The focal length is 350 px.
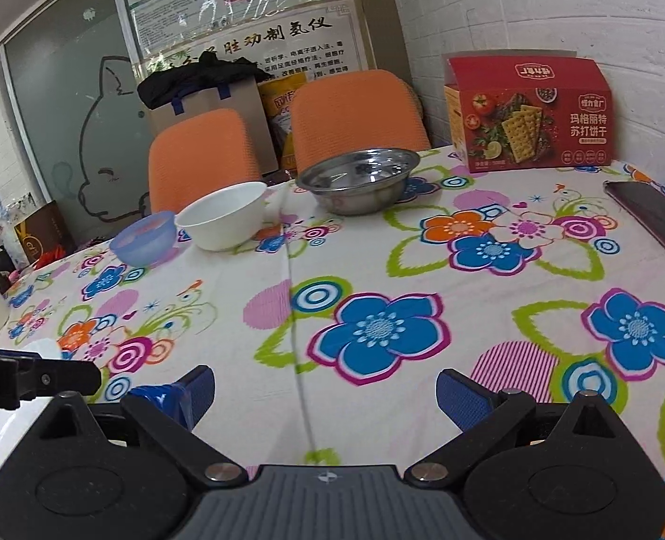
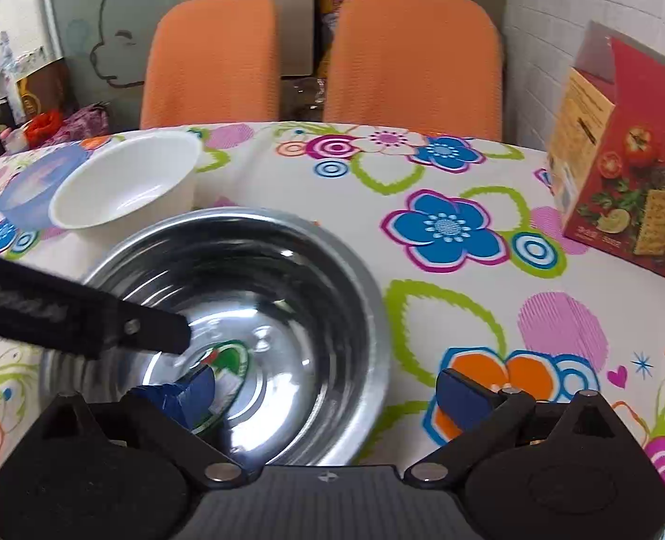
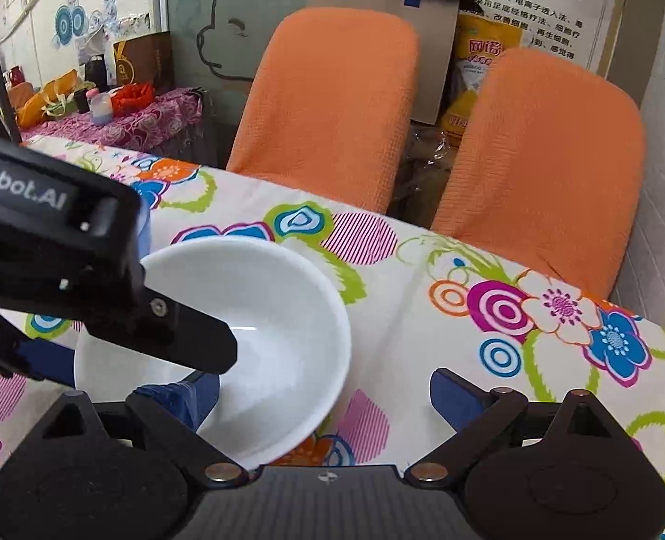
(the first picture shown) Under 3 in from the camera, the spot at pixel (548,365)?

No.

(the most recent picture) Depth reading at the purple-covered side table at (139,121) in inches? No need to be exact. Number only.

42

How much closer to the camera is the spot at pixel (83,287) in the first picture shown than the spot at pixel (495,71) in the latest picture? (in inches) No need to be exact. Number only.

4

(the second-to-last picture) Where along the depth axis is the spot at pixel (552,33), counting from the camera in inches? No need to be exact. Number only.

22

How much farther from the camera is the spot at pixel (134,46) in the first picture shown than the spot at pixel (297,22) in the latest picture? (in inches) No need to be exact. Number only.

19

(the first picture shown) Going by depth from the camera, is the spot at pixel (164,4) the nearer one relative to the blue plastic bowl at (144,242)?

No.

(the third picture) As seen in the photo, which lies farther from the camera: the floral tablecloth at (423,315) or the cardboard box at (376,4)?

cardboard box

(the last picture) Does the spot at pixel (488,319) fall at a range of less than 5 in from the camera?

No.

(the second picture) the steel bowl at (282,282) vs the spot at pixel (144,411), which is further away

steel bowl at (282,282)

